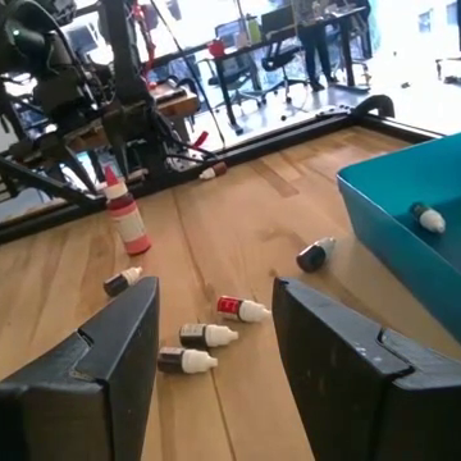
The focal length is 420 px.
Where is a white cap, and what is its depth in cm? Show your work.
Pixel: (196, 360)
Edges: (182, 361), (217, 361)
Size in the image = 217 - 182 = 35 px
True size ≈ 2.6 cm
Depth = focal length · true size / size in the image = 420 · 2.6 / 35 = 31.2 cm
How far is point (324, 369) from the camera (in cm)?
7.7
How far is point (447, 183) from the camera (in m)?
0.423
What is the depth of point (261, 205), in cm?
56.4
